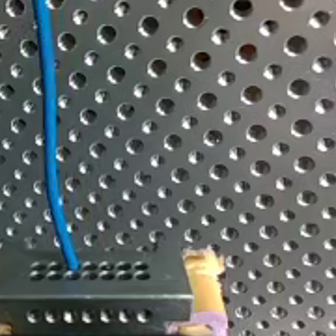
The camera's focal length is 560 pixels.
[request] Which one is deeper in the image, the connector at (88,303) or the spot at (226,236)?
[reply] That would be the spot at (226,236).
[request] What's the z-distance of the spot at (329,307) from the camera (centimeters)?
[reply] I'd estimate 33.5 cm.
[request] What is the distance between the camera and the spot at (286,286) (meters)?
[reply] The spot at (286,286) sits about 0.331 m away.
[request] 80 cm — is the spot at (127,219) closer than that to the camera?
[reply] Yes.
